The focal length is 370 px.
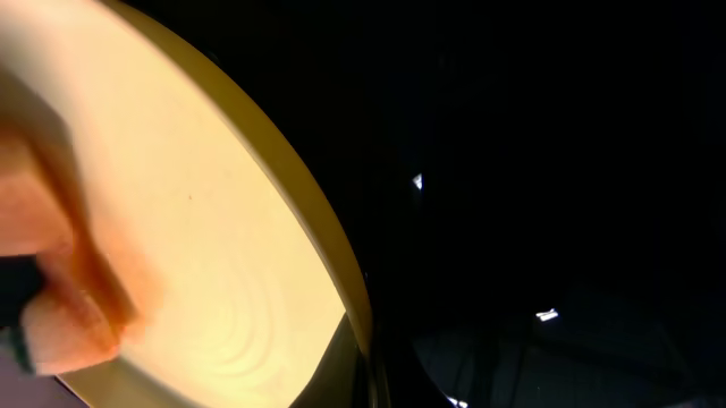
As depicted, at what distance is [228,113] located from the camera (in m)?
0.078

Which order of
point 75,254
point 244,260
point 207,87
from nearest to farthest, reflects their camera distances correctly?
1. point 207,87
2. point 244,260
3. point 75,254

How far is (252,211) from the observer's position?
0.312 ft

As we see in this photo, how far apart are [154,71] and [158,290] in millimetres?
79

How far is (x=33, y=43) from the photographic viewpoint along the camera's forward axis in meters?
0.100

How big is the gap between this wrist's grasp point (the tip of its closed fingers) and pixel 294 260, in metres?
0.026

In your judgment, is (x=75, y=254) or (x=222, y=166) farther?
(x=75, y=254)

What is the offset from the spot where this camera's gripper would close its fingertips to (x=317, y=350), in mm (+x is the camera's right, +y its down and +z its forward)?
(-13, 10, 15)

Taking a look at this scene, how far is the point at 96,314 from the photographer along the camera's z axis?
0.460 feet

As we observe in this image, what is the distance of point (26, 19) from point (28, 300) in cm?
9.6

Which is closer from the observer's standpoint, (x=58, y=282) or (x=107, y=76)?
(x=107, y=76)

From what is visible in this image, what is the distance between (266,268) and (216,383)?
73 millimetres

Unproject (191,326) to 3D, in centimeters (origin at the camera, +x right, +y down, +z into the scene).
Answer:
(-6.1, 4.5, 13.3)

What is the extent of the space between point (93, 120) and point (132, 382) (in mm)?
135

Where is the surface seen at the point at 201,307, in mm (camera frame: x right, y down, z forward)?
(-54, 36, 124)

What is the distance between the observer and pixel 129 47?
87 mm

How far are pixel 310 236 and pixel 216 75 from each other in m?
0.041

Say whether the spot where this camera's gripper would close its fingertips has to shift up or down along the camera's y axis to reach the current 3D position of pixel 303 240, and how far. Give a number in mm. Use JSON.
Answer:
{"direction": "up", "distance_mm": 25}

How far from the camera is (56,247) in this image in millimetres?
129

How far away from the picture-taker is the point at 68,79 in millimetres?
101

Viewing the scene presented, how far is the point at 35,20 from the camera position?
9.6cm

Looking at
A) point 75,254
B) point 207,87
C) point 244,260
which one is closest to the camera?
point 207,87

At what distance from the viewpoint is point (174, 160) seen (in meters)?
0.098

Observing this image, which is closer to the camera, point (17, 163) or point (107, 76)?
point (107, 76)

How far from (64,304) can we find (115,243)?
3.6cm

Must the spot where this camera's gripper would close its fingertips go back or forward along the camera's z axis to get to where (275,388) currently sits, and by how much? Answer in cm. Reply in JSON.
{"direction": "forward", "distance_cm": 3.4}

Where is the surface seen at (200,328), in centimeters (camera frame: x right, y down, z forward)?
(-5.7, 4.5, 13.1)
